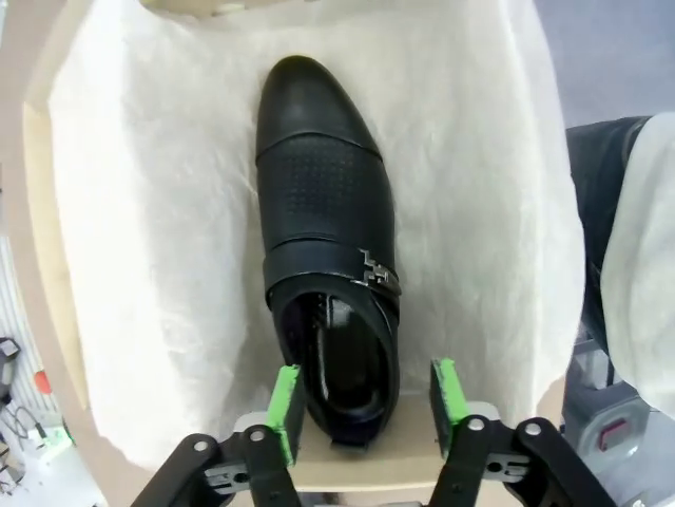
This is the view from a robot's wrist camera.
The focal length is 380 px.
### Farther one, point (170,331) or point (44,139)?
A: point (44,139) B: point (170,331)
A

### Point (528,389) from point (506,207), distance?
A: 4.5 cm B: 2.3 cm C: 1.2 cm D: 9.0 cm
D

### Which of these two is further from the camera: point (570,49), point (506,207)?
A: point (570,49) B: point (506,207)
A

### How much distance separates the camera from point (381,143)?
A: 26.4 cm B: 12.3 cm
A

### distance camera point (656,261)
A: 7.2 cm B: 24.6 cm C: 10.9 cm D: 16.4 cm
B

